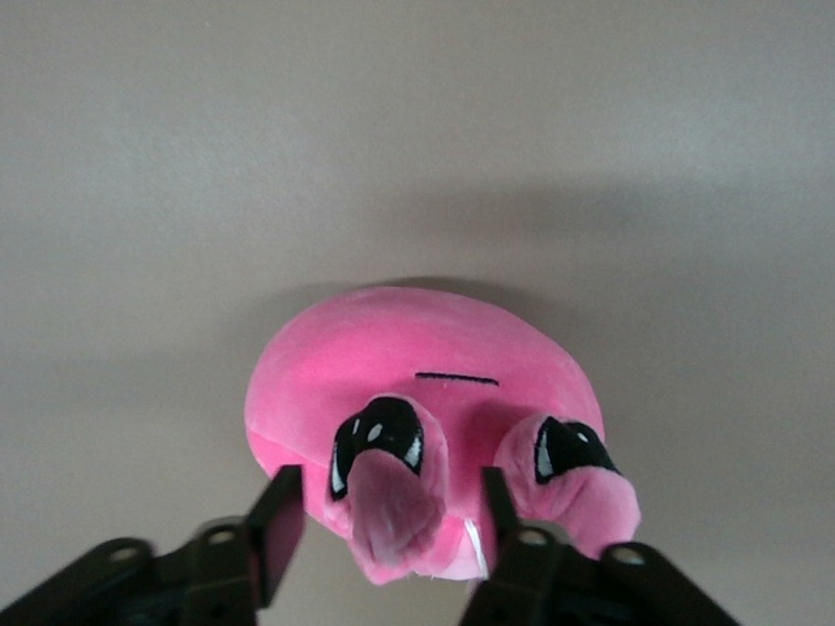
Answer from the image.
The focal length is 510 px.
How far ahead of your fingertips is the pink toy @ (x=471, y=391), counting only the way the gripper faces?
Around 0.042 metres
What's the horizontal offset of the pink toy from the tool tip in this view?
Right by 0.030 metres
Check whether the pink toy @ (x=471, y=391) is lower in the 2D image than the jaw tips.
No
